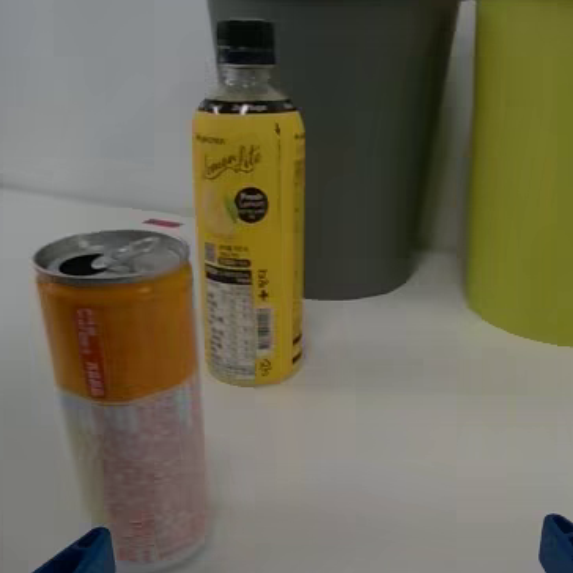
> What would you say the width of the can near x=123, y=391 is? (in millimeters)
48 mm
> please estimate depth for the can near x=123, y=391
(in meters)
0.211 m
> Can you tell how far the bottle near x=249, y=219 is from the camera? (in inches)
13.3 in
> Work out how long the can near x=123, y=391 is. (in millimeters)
137 mm
